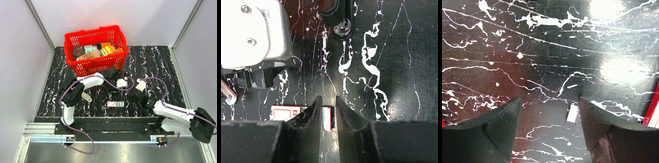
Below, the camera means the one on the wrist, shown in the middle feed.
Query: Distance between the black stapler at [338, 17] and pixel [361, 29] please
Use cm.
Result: About 5.9 centimetres.
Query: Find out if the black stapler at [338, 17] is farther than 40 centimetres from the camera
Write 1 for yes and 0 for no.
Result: 0
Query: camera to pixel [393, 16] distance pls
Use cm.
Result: About 19.2 centimetres.
